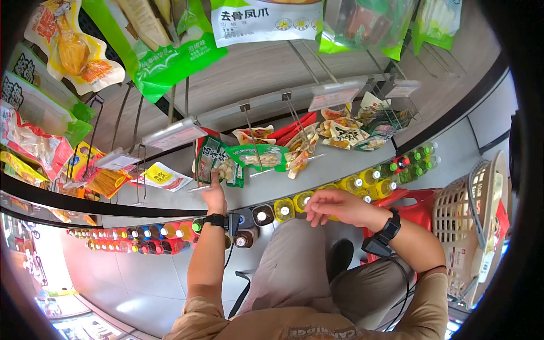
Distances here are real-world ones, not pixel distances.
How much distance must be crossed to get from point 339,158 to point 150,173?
2.374 ft

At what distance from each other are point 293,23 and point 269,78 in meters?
0.29

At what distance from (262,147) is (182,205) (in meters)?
0.50

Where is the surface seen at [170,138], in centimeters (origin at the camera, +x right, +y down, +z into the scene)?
(-9.0, -1.6, 16.3)

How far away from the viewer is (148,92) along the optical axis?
7.15 inches

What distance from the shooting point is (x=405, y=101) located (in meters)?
0.49

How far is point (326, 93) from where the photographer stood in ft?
0.49

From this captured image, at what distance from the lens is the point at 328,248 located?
67.2cm

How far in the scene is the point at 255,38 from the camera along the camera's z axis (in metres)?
0.20

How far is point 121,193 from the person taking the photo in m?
0.64

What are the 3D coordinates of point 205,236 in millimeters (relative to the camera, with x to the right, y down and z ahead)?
(-139, 220, 417)

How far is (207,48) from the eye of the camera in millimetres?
210

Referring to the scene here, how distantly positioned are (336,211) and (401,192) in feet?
1.92

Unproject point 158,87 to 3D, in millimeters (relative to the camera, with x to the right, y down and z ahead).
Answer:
(-126, -85, 183)

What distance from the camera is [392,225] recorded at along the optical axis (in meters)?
0.25

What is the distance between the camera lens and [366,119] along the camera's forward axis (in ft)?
1.82

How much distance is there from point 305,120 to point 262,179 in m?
0.32
